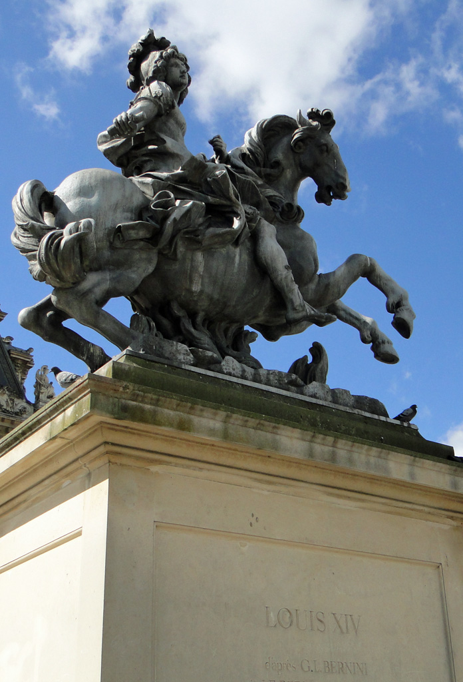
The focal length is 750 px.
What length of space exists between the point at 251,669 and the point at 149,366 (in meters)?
1.84

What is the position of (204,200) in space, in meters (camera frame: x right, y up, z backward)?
(-0.20, 1.06, -5.67)

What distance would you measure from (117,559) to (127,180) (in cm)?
280

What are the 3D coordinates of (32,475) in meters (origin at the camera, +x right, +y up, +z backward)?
(-1.28, -0.86, -4.83)

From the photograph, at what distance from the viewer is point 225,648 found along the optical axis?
13.7 feet

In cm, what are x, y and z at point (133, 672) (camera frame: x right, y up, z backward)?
(-50, -168, -382)

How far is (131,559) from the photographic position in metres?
4.05

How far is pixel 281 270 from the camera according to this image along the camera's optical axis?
5.70 metres

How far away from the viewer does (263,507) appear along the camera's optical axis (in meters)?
4.67

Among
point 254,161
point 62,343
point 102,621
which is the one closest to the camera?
point 102,621

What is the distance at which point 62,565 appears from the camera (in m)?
4.38

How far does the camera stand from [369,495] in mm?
5160

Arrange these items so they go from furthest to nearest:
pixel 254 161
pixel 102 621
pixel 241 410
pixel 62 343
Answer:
1. pixel 254 161
2. pixel 62 343
3. pixel 241 410
4. pixel 102 621

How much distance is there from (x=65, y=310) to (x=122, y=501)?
1526mm

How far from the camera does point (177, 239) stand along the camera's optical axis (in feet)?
17.6

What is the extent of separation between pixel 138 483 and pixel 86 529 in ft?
1.24

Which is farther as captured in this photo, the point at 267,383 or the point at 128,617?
the point at 267,383

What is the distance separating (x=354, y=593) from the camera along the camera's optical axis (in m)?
4.84

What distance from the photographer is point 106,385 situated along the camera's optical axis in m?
4.14

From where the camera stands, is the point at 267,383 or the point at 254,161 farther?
the point at 254,161

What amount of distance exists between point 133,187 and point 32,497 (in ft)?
7.53

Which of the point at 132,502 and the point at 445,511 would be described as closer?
the point at 132,502

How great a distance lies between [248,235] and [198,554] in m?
2.51
